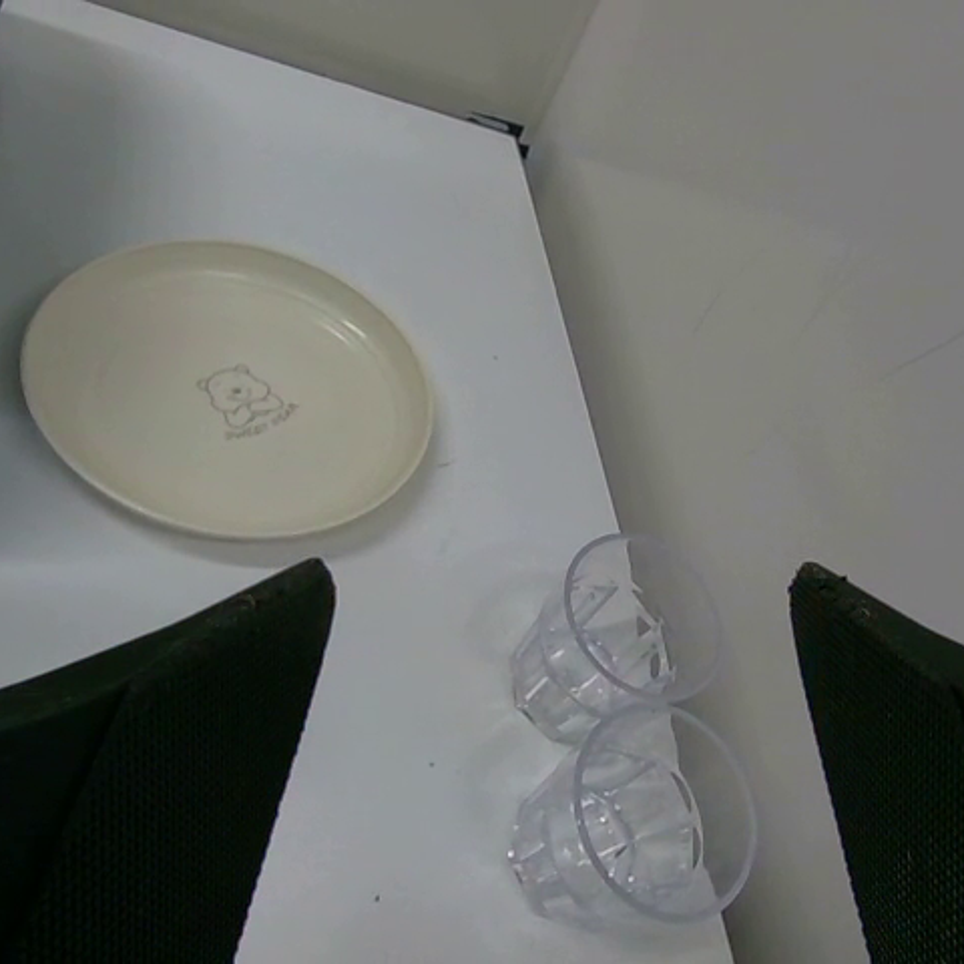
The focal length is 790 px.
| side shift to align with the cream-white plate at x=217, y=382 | left by 8 in |
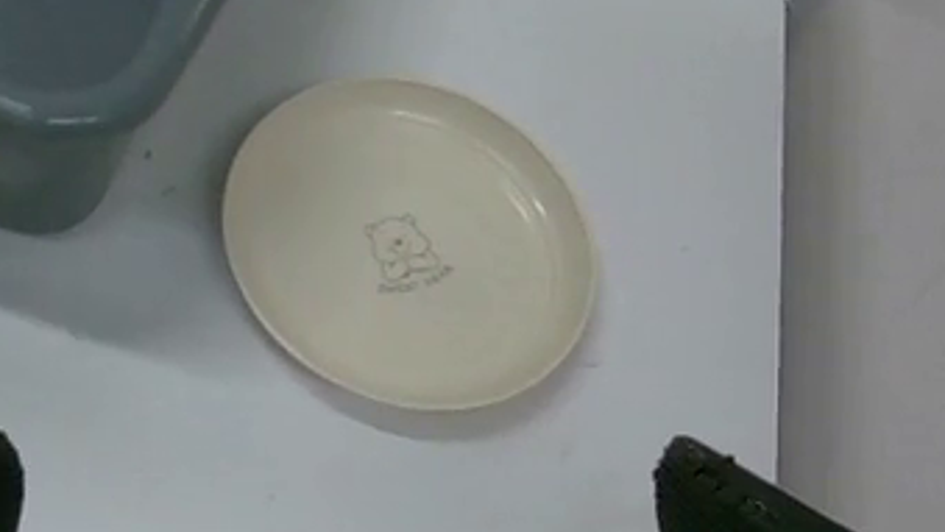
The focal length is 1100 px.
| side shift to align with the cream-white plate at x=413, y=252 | right by 1 in |
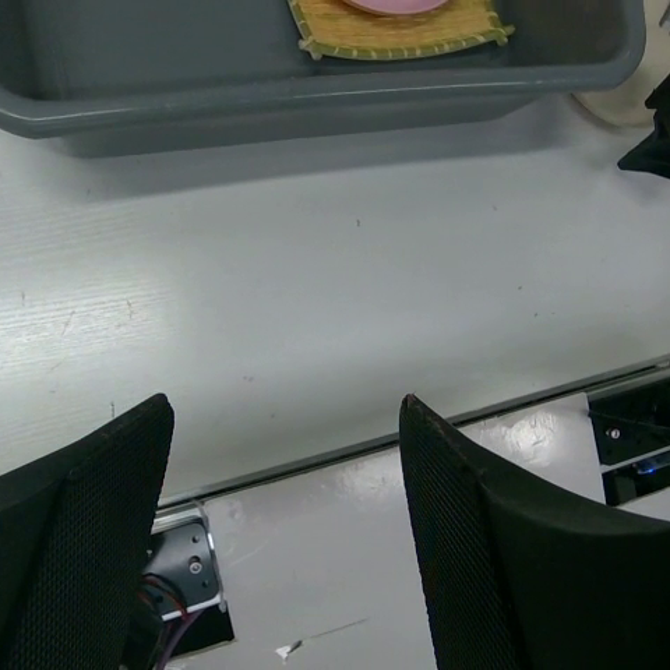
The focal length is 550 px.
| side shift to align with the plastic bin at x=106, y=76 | left by 7 in |
